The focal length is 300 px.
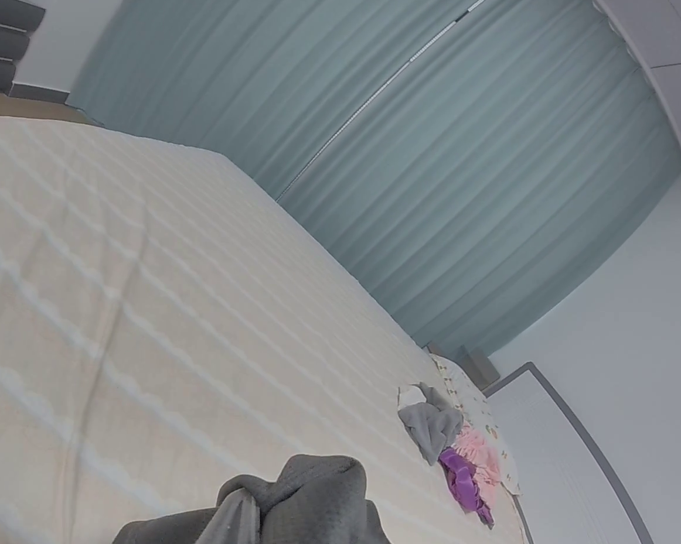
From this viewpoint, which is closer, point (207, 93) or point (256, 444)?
point (256, 444)

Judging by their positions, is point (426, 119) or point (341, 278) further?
point (426, 119)

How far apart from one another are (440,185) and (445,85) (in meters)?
0.551

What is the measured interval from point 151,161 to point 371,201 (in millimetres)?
1266

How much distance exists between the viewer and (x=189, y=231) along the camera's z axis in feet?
1.673

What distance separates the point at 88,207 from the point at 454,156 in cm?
174.5

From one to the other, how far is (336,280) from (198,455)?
3.154ft

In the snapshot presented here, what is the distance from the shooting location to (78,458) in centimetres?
12.9

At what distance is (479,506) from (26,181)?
114.4cm

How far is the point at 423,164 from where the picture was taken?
1.694m

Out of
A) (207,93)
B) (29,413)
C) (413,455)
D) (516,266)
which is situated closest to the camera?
(29,413)

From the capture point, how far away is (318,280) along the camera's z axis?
0.945 m

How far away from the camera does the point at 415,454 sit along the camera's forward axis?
59.1cm

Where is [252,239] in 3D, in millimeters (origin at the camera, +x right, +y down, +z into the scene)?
(-217, -87, 748)

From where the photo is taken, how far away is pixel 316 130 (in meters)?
1.633

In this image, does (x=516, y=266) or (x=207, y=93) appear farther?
(x=516, y=266)

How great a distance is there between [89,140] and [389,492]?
2.854 feet

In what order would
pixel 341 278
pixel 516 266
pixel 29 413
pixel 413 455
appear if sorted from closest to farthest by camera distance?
pixel 29 413 < pixel 413 455 < pixel 341 278 < pixel 516 266

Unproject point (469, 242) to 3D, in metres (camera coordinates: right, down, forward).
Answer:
(0.761, -0.191, 1.812)

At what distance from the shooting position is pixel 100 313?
23.4 centimetres

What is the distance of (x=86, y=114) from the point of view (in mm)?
1514

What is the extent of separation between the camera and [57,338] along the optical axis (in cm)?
17.7

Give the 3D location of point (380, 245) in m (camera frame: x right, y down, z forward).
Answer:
(0.228, -0.154, 1.810)
